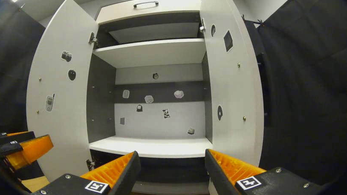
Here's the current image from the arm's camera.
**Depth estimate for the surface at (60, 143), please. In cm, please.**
29.3 centimeters.

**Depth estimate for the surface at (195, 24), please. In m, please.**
0.577 meters.

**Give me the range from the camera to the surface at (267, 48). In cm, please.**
89.6 centimeters.

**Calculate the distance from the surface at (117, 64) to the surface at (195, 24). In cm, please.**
48.3 centimeters.

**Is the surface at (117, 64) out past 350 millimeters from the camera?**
Yes.

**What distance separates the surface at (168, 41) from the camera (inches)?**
19.4 inches.

